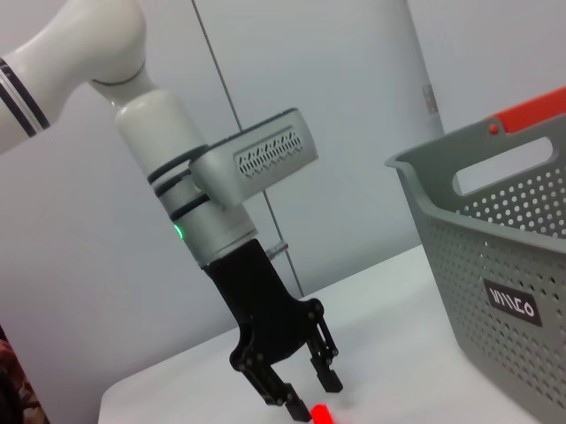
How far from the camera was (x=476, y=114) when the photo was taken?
2.360 feet

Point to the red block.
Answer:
(321, 412)

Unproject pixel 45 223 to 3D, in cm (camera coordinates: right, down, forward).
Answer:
(-33.4, 1.3, 74.5)

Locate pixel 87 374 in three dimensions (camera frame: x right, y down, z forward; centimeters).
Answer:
(-29.3, 23.6, 79.1)

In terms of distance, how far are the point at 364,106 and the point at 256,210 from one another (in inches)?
8.98

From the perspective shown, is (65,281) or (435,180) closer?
(435,180)

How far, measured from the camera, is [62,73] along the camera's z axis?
408 millimetres

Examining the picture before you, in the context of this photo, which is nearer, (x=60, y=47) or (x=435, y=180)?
(x=60, y=47)

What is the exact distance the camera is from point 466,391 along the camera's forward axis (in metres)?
0.454

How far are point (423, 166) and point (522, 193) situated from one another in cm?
11.2

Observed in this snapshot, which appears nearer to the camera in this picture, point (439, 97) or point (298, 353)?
point (298, 353)

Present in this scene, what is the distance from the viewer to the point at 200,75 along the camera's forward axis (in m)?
0.764

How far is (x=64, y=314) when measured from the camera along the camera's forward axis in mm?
770

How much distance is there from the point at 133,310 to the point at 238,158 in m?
0.471

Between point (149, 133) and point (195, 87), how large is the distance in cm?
35.5

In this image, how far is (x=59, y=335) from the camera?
77.3cm

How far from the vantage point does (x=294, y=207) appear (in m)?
0.830

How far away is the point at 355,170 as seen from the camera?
2.733 ft
